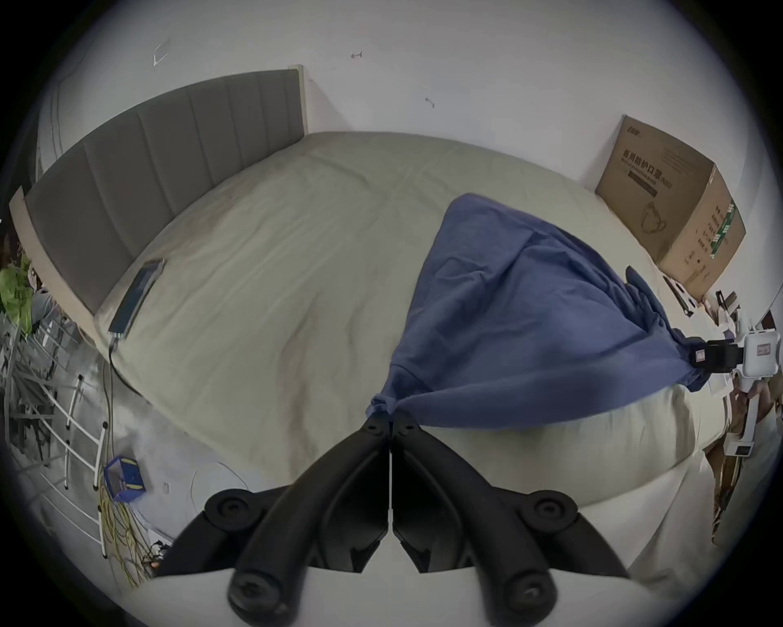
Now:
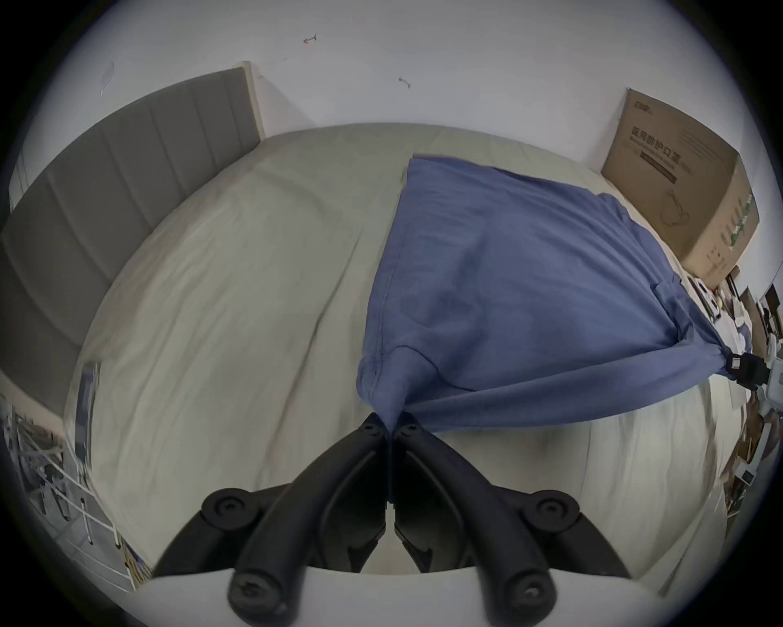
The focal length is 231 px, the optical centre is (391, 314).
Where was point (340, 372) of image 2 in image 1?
[375, 250]
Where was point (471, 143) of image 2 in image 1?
[477, 157]
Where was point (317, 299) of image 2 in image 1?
[364, 222]
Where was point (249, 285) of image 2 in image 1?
[318, 214]
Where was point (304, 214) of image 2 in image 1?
[353, 185]
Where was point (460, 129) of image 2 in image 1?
[471, 145]
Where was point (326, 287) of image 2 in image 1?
[369, 218]
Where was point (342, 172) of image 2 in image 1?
[378, 165]
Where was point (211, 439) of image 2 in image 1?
[284, 278]
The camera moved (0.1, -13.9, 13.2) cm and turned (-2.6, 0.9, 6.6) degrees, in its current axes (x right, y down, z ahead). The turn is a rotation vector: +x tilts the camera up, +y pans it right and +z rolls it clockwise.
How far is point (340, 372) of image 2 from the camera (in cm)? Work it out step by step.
In image 1: (375, 250)
Lens distortion: small
Without the rotation = (375, 250) rotated by (2.6, -0.9, -6.6) degrees = (363, 241)
Shift in y = 241 - 372 = -131 px
Pixels from centre = 241 - 314 = -73 px
Depth = (focal length * move down - pixels from centre * move ahead) / shift = (231 * (-13.9) - (-73) * 13.2) / (-131) = (-3210.9 - (-963.6)) / (-131) = -2247.3 / (-131) = 17.2 cm
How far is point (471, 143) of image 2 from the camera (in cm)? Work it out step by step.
In image 1: (477, 157)
Lens distortion: too large to triangulate
Depth by eye ≈ 51.3 cm
